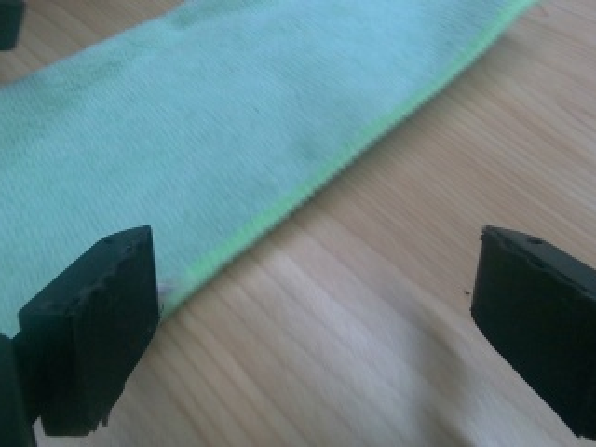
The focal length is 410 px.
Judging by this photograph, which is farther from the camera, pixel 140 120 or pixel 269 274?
pixel 140 120

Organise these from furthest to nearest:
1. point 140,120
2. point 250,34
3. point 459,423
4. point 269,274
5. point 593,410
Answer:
point 250,34
point 140,120
point 269,274
point 459,423
point 593,410

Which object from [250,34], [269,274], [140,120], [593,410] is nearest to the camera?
[593,410]

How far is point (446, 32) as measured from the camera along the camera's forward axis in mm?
173

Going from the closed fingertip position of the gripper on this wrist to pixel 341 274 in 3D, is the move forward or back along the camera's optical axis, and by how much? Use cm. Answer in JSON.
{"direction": "forward", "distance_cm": 1.8}

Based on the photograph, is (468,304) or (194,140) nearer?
(468,304)

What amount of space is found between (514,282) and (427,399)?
0.162ft

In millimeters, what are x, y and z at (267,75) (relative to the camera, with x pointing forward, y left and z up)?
(166, 13, 61)

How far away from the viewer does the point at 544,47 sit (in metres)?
0.18

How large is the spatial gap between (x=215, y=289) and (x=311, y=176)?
50mm

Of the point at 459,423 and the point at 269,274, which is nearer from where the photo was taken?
the point at 459,423

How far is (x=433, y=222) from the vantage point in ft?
0.46

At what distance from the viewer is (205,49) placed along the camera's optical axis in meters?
0.18

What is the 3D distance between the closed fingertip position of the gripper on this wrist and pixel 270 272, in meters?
0.03

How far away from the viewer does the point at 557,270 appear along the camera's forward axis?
71 mm

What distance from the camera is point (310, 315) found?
0.12 meters

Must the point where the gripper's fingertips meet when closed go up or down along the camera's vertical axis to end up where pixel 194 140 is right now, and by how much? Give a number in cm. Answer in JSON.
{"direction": "up", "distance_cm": 3.8}

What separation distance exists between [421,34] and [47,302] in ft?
0.56

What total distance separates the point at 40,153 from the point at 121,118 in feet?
0.11

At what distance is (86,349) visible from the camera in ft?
0.21

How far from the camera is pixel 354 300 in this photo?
4.99 inches

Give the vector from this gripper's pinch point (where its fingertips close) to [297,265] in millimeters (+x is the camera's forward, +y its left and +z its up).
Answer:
(21, 4, -7)

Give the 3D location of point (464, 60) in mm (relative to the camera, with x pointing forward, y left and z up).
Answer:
(163, -66, 65)

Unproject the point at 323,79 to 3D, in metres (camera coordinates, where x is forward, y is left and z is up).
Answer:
(0.162, -0.010, 0.058)

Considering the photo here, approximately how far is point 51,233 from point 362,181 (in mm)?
110

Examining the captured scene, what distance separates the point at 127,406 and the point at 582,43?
0.753 ft

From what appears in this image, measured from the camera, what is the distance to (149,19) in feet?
0.68
